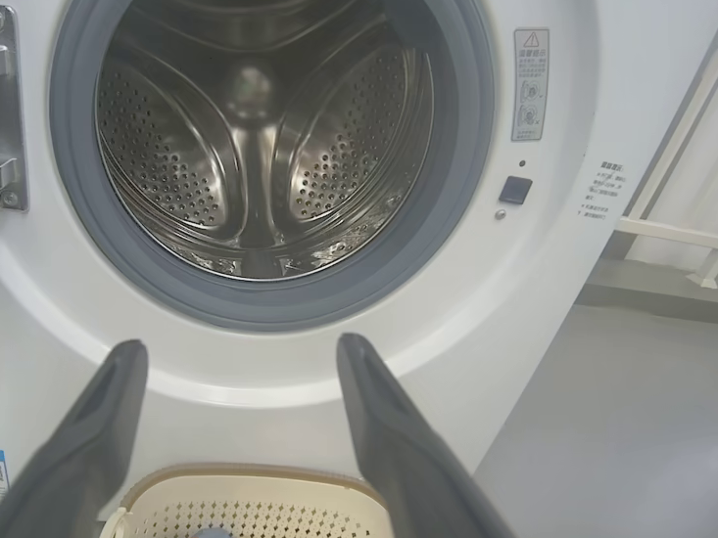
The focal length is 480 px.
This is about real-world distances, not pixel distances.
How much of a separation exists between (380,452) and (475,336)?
0.41m

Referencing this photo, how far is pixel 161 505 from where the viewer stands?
1.461 ft

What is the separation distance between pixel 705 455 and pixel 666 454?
9.1cm

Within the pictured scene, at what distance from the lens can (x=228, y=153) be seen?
68.7cm

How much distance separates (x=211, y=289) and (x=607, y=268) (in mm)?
1394

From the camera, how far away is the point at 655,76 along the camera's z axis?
39.6cm

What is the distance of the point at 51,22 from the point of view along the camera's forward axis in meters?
0.29

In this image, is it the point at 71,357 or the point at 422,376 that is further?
the point at 422,376

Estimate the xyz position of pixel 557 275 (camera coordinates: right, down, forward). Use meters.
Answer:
(0.169, 0.007, 0.461)

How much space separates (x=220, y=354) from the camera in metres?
0.43

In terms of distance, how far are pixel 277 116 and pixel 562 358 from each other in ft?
2.83

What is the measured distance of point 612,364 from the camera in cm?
123.9

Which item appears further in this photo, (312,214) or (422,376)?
(312,214)

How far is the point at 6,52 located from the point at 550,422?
98.6 centimetres

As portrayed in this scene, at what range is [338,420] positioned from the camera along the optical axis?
479mm

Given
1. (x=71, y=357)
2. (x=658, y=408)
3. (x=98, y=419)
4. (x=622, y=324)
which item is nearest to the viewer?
(x=98, y=419)

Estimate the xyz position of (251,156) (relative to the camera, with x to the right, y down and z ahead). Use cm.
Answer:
(-15.5, -16.3, 69.7)

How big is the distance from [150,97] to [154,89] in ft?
0.04

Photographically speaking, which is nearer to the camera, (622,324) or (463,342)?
(463,342)

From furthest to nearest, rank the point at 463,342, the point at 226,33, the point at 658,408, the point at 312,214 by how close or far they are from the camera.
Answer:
the point at 658,408 → the point at 312,214 → the point at 226,33 → the point at 463,342

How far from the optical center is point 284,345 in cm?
44.7

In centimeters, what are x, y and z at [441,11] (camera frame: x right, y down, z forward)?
(5.3, -17.2, 34.8)

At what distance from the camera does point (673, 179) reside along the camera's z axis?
148.5cm
